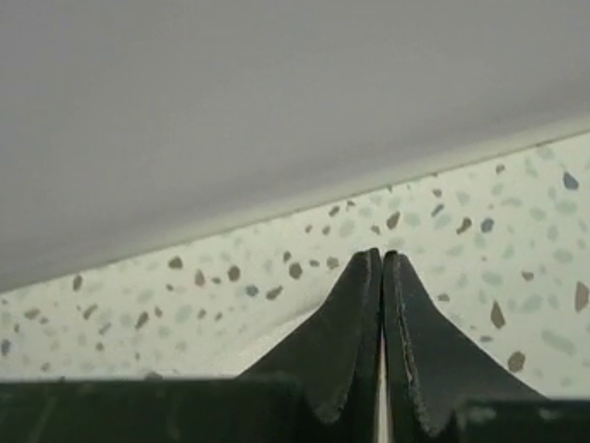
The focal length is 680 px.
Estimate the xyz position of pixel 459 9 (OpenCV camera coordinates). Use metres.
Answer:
(0.137, -0.178, 0.543)

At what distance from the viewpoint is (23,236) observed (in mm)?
805

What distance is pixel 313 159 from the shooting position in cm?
70.7

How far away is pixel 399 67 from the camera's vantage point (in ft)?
1.965

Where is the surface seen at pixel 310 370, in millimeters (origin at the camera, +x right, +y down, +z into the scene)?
(2, 18, 85)

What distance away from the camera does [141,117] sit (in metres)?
0.642

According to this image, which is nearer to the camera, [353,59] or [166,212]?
[353,59]

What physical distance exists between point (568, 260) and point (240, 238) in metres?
0.345

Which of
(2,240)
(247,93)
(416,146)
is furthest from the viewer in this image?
(2,240)

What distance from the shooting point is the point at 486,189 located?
64.8 cm

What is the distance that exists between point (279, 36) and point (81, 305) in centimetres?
40.3

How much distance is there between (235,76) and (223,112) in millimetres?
49

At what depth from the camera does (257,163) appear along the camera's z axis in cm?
70.8

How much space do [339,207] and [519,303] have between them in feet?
0.714

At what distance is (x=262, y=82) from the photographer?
611 millimetres

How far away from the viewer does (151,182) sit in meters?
0.727

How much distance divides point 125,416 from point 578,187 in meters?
0.637

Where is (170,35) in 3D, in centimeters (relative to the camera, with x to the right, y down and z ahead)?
(-10.1, -15.2, 56.0)

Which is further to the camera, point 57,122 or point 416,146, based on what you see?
point 416,146

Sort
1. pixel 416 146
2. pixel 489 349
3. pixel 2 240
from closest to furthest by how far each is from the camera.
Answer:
pixel 489 349
pixel 416 146
pixel 2 240

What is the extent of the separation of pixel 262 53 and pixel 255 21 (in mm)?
36

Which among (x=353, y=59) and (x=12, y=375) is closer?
(x=353, y=59)

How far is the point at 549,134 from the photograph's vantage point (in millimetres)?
648
